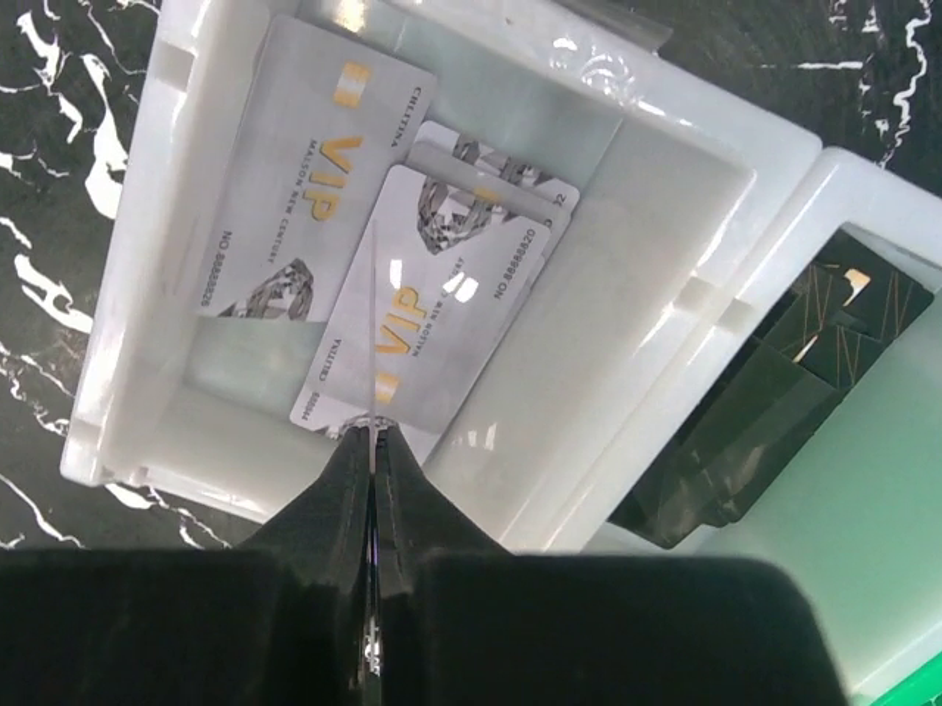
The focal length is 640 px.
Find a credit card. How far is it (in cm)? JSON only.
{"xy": [339, 102], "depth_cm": 17.4}
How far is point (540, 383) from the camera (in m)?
0.185
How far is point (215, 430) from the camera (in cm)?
22.5
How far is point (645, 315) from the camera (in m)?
0.141
